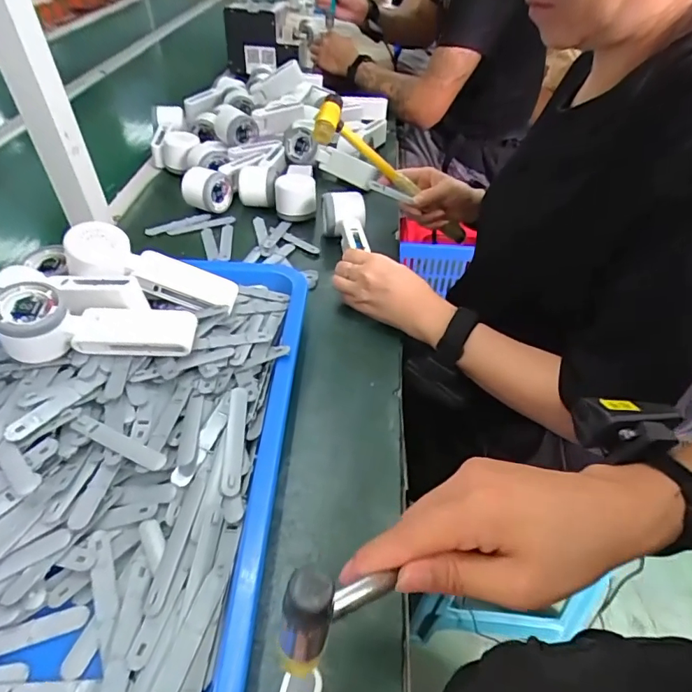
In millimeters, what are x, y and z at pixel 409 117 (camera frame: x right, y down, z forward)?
(147, -523, 1099)

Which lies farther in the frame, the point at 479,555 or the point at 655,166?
the point at 655,166

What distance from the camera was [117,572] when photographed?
0.34m

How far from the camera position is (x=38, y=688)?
0.29 metres

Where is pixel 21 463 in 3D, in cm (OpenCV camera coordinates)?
(-24.8, 9.0, 36.6)

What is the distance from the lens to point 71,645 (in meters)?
0.31

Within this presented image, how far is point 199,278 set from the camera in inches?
19.81

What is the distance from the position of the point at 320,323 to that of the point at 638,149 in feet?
1.14

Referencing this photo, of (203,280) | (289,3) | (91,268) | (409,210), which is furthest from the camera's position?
(289,3)

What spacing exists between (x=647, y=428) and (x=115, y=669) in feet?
1.21

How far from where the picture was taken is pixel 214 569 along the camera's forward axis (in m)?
0.33

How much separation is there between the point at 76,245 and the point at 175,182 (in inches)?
16.78

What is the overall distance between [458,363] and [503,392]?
52 mm

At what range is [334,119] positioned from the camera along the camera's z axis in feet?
1.97

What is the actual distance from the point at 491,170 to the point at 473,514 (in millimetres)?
1163

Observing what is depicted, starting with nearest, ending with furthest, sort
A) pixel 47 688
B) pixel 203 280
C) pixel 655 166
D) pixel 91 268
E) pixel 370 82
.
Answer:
pixel 47 688
pixel 655 166
pixel 91 268
pixel 203 280
pixel 370 82

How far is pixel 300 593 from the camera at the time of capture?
0.22 m

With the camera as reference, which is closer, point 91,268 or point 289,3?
point 91,268

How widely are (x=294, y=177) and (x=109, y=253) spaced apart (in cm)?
30.9

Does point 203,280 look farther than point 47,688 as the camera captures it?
Yes

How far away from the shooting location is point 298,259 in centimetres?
64.9

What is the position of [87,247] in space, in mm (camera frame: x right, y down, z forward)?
(-251, -96, 465)

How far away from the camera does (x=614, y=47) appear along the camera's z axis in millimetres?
409
